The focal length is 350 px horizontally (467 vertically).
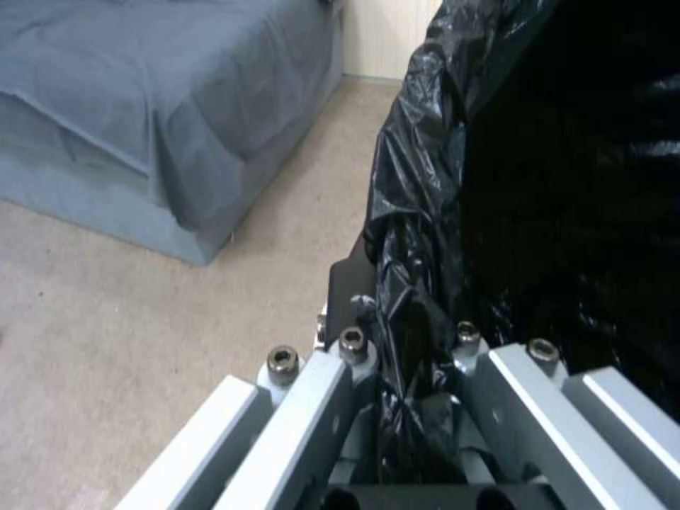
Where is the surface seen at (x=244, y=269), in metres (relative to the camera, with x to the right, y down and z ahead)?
(-0.188, 0.015, 0.691)

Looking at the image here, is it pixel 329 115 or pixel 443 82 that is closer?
pixel 443 82

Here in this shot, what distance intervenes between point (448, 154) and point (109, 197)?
0.758m

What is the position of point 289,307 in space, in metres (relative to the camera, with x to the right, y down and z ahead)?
(-0.090, 0.065, 0.622)

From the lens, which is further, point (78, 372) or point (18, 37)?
point (18, 37)

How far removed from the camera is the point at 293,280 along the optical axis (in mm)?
661

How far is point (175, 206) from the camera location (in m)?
0.565

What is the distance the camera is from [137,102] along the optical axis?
513mm

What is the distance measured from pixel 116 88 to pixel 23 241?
20.58 inches

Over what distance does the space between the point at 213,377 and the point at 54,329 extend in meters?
0.344

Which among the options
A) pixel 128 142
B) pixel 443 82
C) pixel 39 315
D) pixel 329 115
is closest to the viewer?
pixel 443 82

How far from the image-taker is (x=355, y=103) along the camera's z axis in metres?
1.069

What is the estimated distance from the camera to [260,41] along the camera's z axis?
0.667 m

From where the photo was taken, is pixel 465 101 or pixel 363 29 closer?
pixel 465 101

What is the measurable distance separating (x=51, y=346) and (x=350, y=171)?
657 mm

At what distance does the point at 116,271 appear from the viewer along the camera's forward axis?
71.9cm

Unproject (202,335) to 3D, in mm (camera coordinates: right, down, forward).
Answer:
(-239, 99, 605)

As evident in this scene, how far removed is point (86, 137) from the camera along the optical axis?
56.3 centimetres

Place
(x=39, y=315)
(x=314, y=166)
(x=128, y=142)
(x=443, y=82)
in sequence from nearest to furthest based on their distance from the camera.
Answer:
(x=443, y=82)
(x=128, y=142)
(x=39, y=315)
(x=314, y=166)

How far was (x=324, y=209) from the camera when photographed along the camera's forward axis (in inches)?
30.67

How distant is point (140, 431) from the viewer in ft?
1.673

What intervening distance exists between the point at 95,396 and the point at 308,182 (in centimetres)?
52.7

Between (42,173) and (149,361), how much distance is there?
453mm
